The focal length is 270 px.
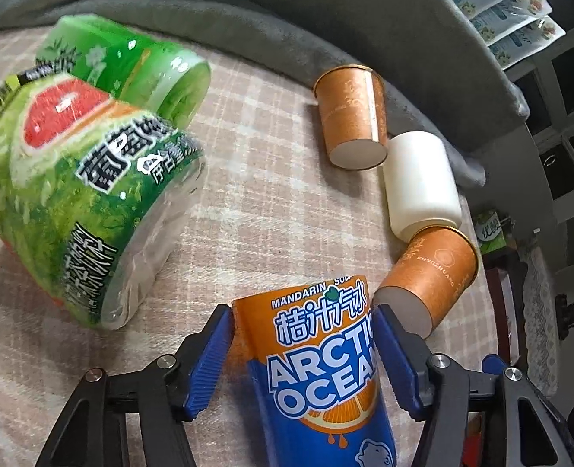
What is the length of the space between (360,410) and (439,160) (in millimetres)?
221

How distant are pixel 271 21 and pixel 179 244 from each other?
0.23 meters

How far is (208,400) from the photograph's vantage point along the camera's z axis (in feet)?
0.25

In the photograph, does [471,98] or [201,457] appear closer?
[201,457]

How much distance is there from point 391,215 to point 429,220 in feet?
0.13

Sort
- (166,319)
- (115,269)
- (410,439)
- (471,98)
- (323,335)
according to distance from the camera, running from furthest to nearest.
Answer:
(471,98)
(410,439)
(166,319)
(323,335)
(115,269)

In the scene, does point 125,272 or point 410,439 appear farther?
point 410,439

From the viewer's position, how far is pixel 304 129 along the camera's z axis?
0.23m

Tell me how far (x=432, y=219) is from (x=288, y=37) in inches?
8.66

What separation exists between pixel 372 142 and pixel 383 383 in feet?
0.62

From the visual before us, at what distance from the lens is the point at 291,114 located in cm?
23.2

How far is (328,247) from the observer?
19.4 centimetres

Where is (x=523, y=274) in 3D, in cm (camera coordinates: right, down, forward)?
(96.4, 16.3, 75.5)

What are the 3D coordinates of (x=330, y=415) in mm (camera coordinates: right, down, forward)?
(15, 67, 81)

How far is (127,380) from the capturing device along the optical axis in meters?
0.07

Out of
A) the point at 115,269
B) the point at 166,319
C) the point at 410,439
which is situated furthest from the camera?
the point at 410,439

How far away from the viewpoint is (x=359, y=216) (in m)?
0.23

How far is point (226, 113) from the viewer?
192mm

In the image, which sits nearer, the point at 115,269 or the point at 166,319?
the point at 115,269

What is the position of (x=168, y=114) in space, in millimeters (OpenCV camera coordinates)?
(-61, -61, 116)

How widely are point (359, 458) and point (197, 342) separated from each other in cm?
7.9

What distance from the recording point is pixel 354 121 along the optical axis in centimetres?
19.5

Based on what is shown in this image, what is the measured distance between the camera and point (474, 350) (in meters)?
0.26
